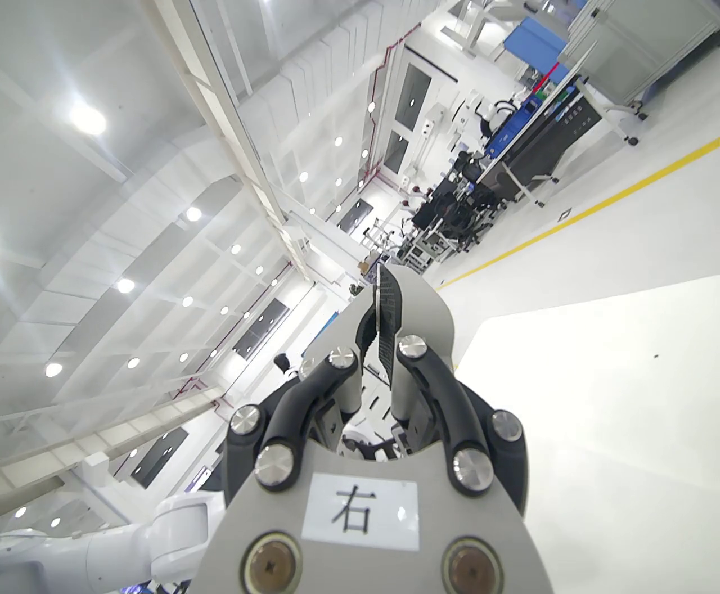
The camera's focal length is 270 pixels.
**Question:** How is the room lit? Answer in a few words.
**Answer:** Brightly, by many ceiling lights

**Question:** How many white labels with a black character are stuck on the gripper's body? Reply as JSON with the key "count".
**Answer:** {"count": 1}

**Question:** distance from camera to the tabletop at <590, 395>? (Unit: feet)
**Answer:** 1.0 feet.

**Question:** point <173, 378> further from lens than point <543, 4>
**Answer:** Yes.

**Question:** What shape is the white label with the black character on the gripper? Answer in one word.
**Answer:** Rectangular

**Question:** is point <433, 343> nearer to camera compared to point <599, 393>
**Answer:** Yes.

**Question:** How far does the camera sit from point <578, 247>? (Unit: feet)
**Answer:** 6.5 feet.

